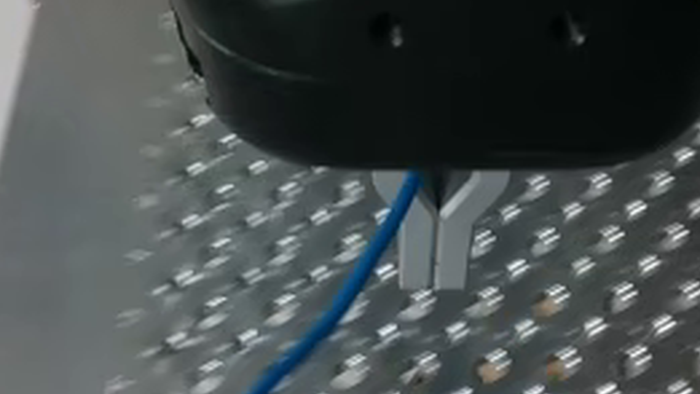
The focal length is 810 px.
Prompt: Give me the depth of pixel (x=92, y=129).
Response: Along the camera's viewing axis, pixel (x=92, y=129) is 10.9 inches out.

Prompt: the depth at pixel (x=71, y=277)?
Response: The camera depth at pixel (x=71, y=277) is 9.7 inches.

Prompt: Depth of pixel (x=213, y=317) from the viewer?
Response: From where the picture was taken, pixel (x=213, y=317) is about 9.4 inches away.

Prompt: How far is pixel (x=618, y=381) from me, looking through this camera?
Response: From where the picture was taken, pixel (x=618, y=381) is about 8.9 inches away.

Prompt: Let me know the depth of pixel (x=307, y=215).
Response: The depth of pixel (x=307, y=215) is 10.1 inches.

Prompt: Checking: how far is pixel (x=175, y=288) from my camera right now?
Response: Pixel (x=175, y=288) sits 9.6 inches from the camera.

